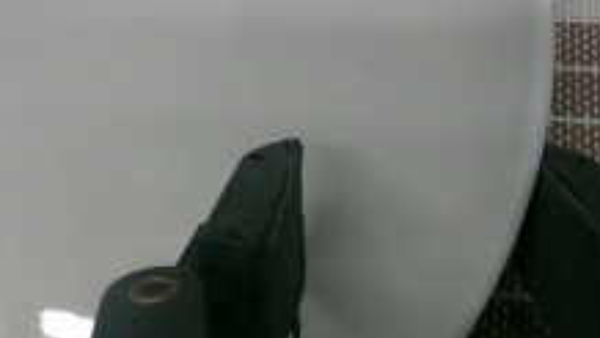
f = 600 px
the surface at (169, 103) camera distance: 0.130 m
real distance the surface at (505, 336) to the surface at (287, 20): 0.076 m
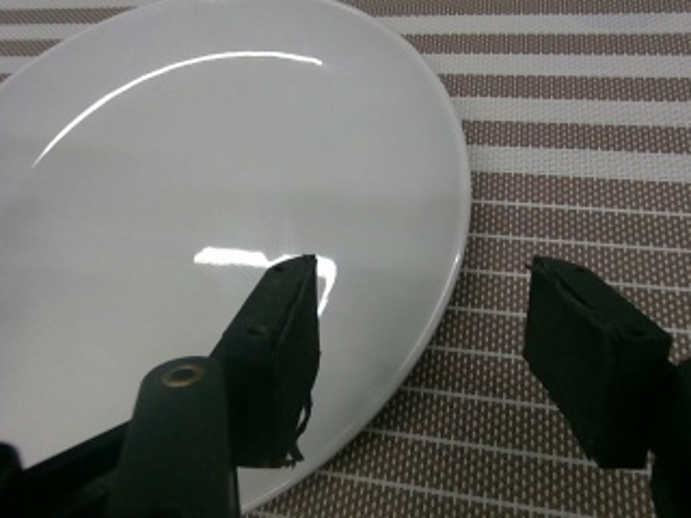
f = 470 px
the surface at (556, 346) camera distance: 0.082 m
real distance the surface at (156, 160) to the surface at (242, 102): 0.041 m
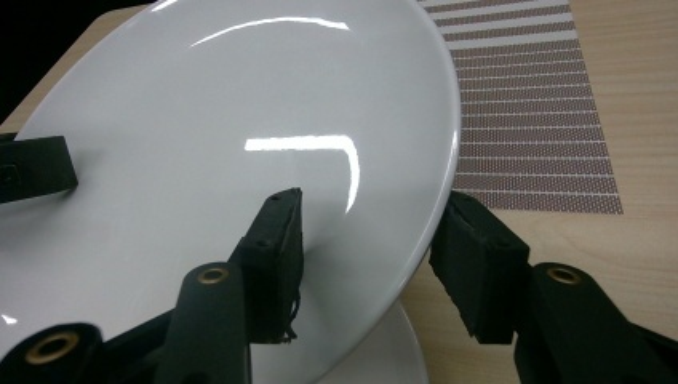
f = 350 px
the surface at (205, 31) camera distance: 0.183 m
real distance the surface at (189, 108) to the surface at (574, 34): 0.285 m
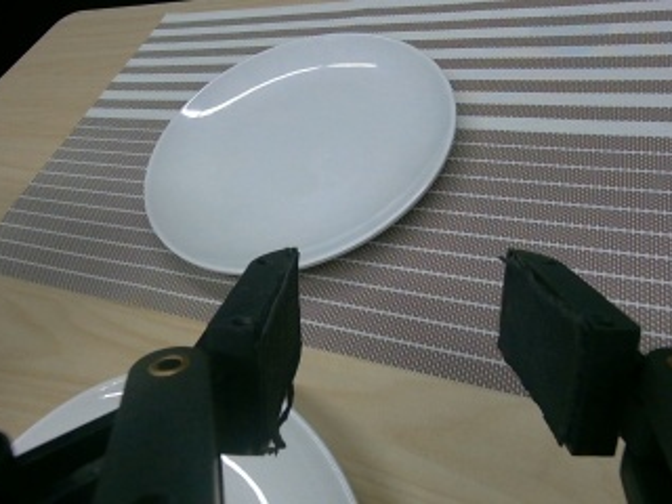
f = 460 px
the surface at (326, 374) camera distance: 0.214 m
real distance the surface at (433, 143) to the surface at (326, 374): 0.140 m
